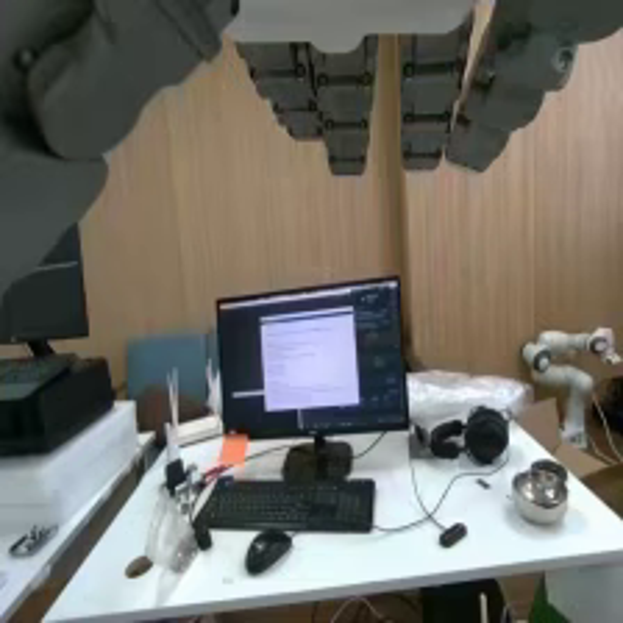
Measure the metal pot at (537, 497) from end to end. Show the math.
Real span ≈ 10.6 cm
Endpoints: (513, 497), (565, 497)
Span in pixels = 565 - 513 = 52 px
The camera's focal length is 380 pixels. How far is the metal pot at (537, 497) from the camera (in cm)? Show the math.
Distance from the camera = focal length · real span / span in pixels = 380 · 10.6 / 52 = 77.5 cm
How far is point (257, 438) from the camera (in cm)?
112.6
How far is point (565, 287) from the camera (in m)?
2.75
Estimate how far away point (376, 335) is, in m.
1.08
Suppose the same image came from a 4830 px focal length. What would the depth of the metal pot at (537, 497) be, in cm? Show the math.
Distance from the camera = focal length · real span / span in pixels = 4830 · 10.6 / 52 = 984.6 cm
